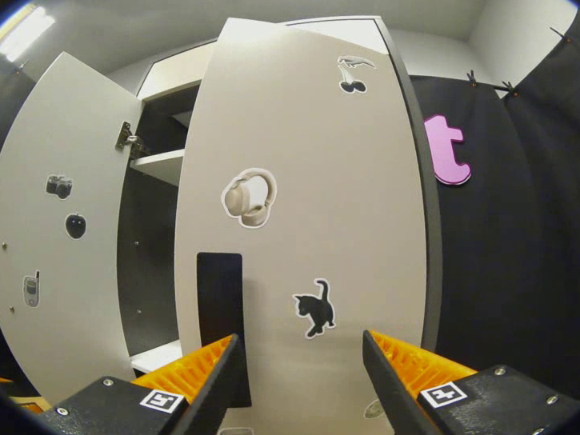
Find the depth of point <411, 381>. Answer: 0.084 m.
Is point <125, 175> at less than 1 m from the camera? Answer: Yes.
